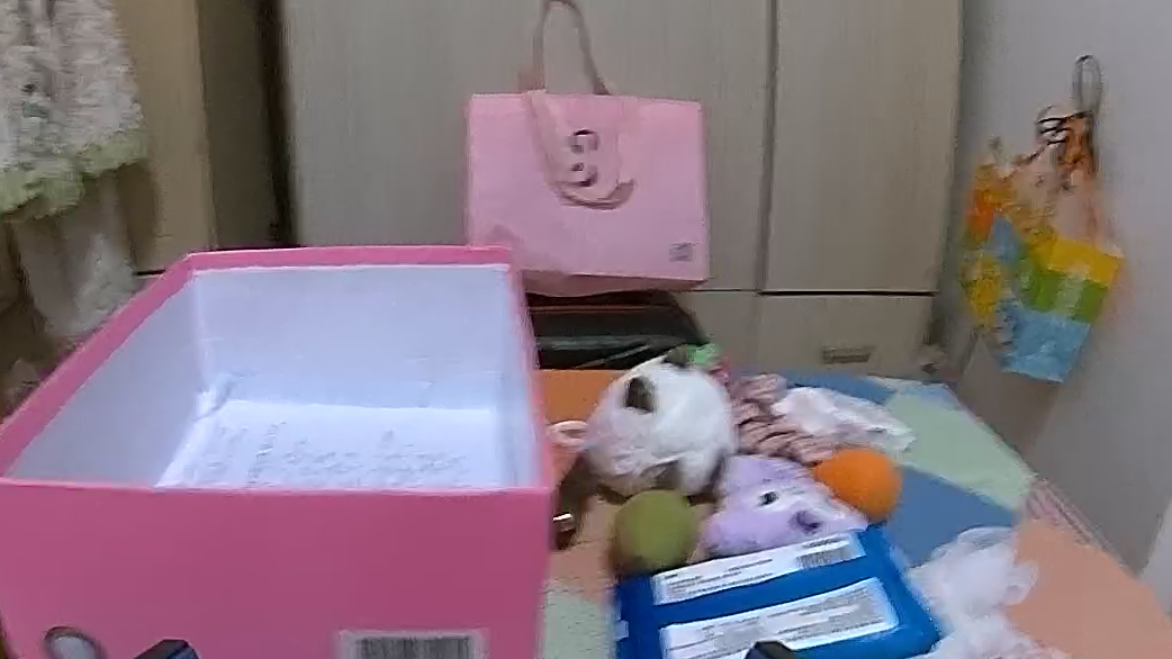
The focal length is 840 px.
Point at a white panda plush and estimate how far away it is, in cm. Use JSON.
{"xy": [663, 425], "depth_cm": 41.0}
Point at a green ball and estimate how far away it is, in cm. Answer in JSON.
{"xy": [656, 526], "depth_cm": 36.1}
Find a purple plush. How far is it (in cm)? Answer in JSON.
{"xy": [775, 502], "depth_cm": 36.9}
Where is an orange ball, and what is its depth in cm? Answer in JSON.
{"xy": [856, 476], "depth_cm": 40.2}
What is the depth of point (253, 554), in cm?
25.3
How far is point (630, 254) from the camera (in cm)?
104.5
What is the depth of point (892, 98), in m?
1.093
